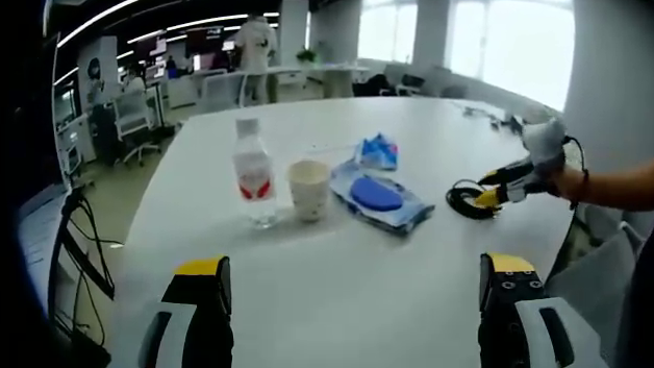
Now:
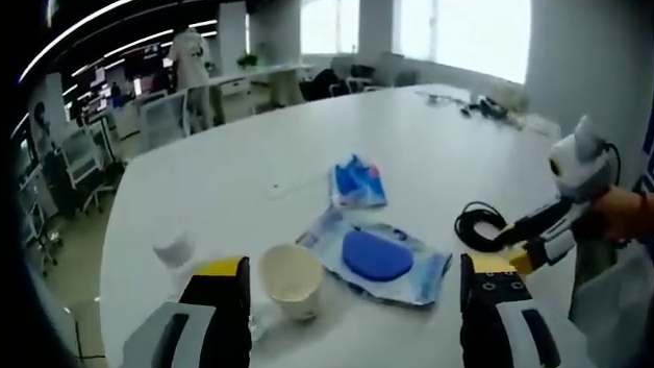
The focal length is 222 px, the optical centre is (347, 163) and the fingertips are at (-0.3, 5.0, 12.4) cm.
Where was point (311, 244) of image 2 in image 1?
[330, 178]
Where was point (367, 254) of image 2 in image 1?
[368, 192]
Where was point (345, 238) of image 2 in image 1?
[356, 180]
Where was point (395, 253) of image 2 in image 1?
[389, 195]
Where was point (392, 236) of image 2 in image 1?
[392, 186]
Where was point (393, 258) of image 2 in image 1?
[387, 197]
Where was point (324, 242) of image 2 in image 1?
[339, 179]
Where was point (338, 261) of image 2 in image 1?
[346, 192]
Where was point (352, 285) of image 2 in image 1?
[350, 205]
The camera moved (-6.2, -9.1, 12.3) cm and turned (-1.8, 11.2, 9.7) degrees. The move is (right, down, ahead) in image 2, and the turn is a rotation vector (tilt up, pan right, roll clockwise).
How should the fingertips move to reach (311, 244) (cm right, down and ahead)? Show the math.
Same point in image 1: (330, 178)
Lens distortion: too large to triangulate
Estimated depth ≈ 30.8 cm
Right of the camera ≈ -5.3 cm
Down from the camera ≈ 11.8 cm
From the fingertips = (right, down, depth) - fingertips = (-5.3, 11.8, 30.8) - (-0.3, 5.0, 12.4) = (-5.0, 6.8, 18.4) cm
Between the fingers? no
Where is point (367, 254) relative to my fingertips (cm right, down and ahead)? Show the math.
Same point in image 1: (368, 192)
Lens distortion: too large to triangulate
Estimated depth ≈ 29.8 cm
Right of the camera ≈ 2.9 cm
Down from the camera ≈ 13.0 cm
From the fingertips = (right, down, depth) - fingertips = (2.9, 13.0, 29.8) - (-0.3, 5.0, 12.4) = (3.2, 8.0, 17.4) cm
Between the fingers? no
